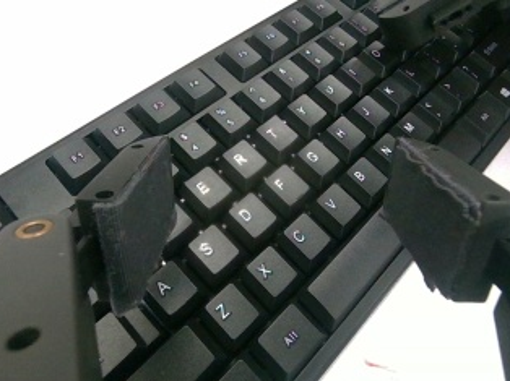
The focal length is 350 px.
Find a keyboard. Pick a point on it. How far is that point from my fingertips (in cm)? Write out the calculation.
Where the fingertips would meet: at (272, 179), depth ≈ 10.8 cm
Keyboard: at (283, 112), depth ≈ 15.3 cm
Ahead = object depth - fingertip depth = 15.3 - 10.8 = 4.5 cm
Right of the fingertips ≈ 0.7 cm
Down from the fingertips ≈ -3.1 cm
Total distance = √(ahead² + right² + down²) = √(4.5² + 0.7² + (-3.1)²) = 5.5 cm
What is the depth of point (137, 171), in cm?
8.6
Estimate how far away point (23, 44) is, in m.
0.17
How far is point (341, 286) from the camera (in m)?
0.12
